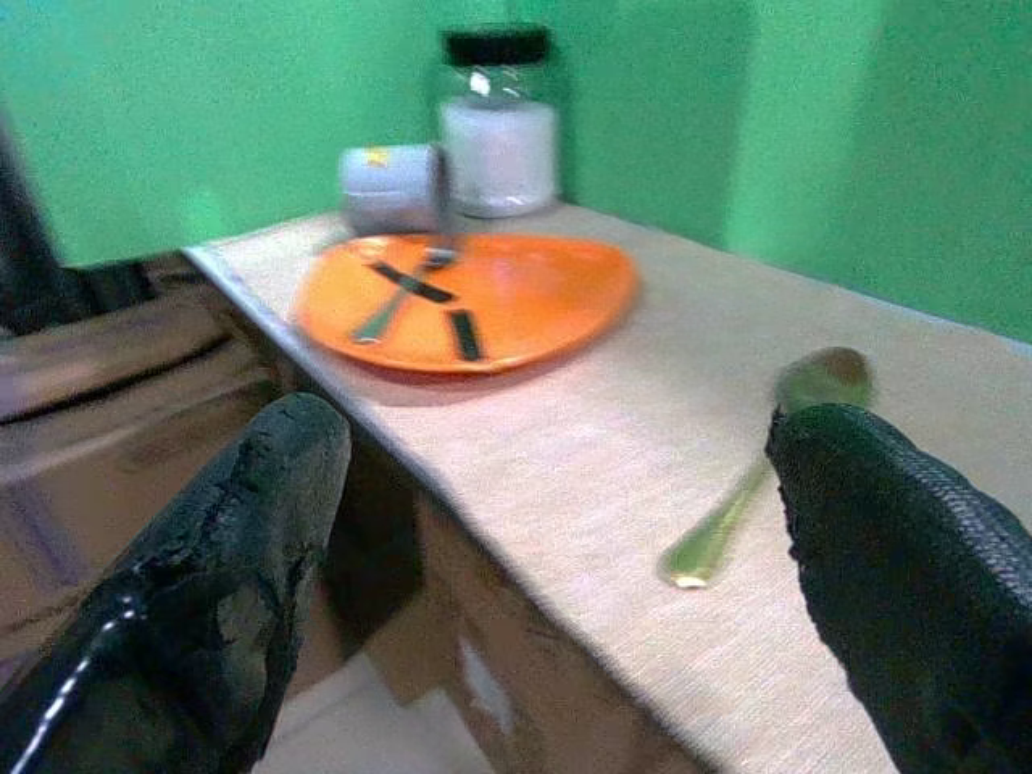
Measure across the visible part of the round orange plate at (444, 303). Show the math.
Real size ≈ 20.9 cm
Edges: (297, 303), (629, 303)
Size in the image = 629 - 297 = 332 px
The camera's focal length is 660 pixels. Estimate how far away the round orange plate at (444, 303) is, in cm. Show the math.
Distance = focal length · real size / size in the image = 660 · 20.9 / 332 = 41.5 cm
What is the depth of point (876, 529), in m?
0.074
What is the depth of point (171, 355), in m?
0.784
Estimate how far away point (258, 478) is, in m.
0.071
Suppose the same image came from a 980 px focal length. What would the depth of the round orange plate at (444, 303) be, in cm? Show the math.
Distance = focal length · real size / size in the image = 980 · 20.9 / 332 = 61.7 cm
